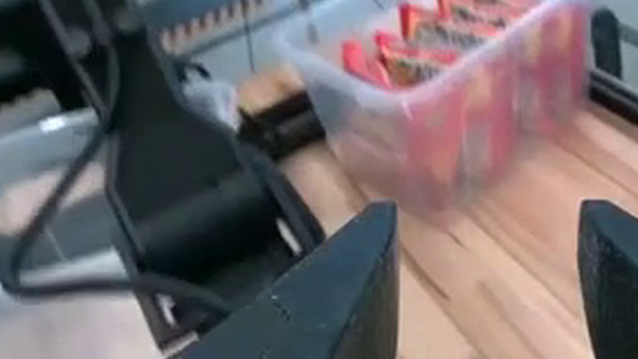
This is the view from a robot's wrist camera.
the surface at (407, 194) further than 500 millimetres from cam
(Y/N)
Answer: Y
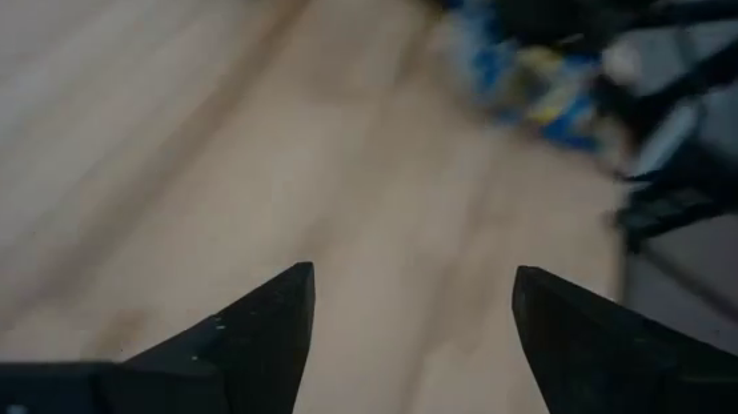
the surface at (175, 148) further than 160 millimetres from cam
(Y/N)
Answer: Y
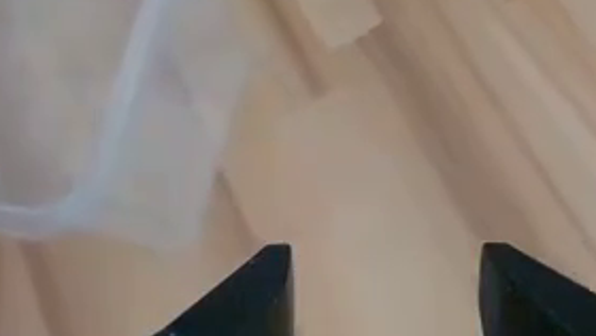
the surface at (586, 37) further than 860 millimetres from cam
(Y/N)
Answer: N
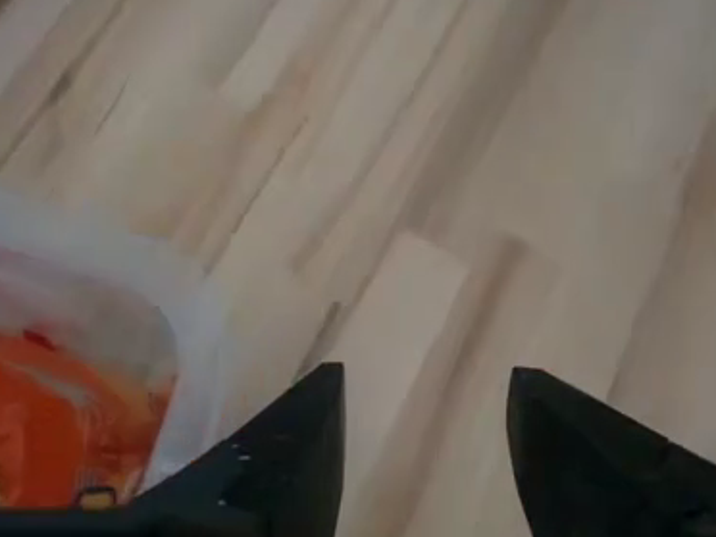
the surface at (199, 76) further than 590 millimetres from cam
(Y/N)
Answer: N
